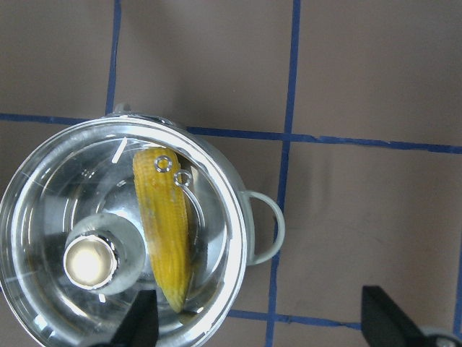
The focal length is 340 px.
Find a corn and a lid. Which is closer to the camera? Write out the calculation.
Corn: pixel (161, 199), depth ~ 35.5 cm
Lid: pixel (81, 238), depth ~ 25.8 cm
Comparison: 25.8 < 35.5
Answer: lid
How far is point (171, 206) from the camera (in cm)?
35.8
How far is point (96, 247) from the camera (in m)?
0.256
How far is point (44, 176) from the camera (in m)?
0.333
